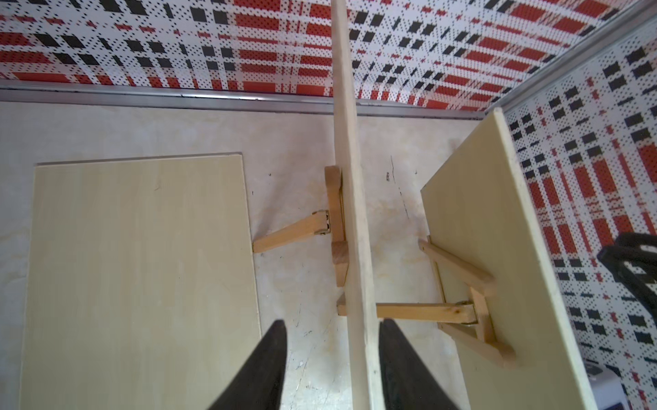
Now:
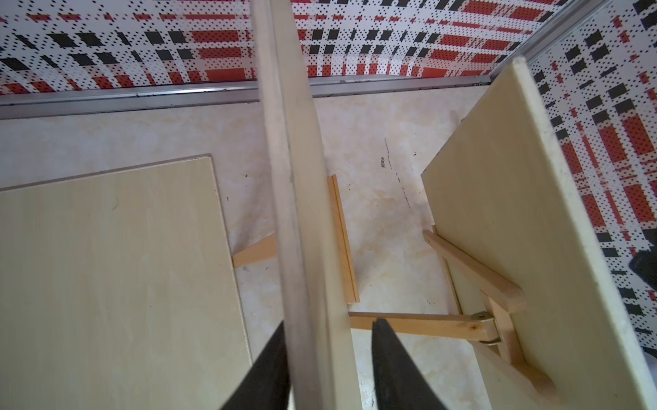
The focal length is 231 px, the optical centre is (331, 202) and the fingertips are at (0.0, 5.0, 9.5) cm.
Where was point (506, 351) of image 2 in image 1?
[481, 331]
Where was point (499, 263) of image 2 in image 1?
[480, 259]
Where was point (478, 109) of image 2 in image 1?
[469, 141]
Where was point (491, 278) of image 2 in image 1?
[473, 271]
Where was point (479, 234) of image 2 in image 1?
[465, 237]
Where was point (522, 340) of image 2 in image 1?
[494, 322]
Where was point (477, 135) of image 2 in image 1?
[467, 162]
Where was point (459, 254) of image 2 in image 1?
[448, 256]
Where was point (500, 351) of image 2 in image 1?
[477, 331]
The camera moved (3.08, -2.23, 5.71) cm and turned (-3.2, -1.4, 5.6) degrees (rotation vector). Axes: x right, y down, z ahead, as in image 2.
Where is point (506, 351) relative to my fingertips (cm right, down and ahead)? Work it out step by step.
In image 1: (481, 331)
Lens distortion: small
Corrected for the turn = (481, 331) rotated by (3.2, 1.4, -5.6) degrees = (496, 301)
Disparity in y = 301 - 351 = -50 px
Pixels from centre = 301 - 202 = 99 px
Depth = (focal length * move down - pixels from centre * move ahead) / disparity = (231 * (-2.23) - 99 * 5.71) / (-50) = (-515.13 - 565.29) / (-50) = -1080.42 / (-50) = 21.6 cm
Right of the camera: about 16.3 cm
Down from the camera: about 13.0 cm
From the fingertips = (right, down, depth) - fingertips = (16.3, 13.0, 21.6) - (0.0, 5.0, 9.5) = (16.3, 8.0, 12.1) cm
Would closing now pinch that exact spot? no
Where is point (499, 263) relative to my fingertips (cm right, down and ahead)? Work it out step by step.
In image 1: (480, 259)
Lens distortion: small
Corrected for the turn = (480, 259) rotated by (3.2, 1.4, -5.6) degrees = (491, 231)
Disparity in y = 231 - 263 = -32 px
Pixels from centre = 231 - 202 = 29 px
Depth = (focal length * move down - pixels from centre * move ahead) / disparity = (231 * (-2.23) - 29 * 5.71) / (-32) = (-515.13 - 165.59) / (-32) = -680.72 / (-32) = 21.3 cm
Right of the camera: about 15.5 cm
Down from the camera: about 5.3 cm
From the fingertips = (right, down, depth) - fingertips = (15.5, 5.3, 21.3) - (0.0, 5.0, 9.5) = (15.5, 0.3, 11.8) cm
Would closing now pinch that exact spot? no
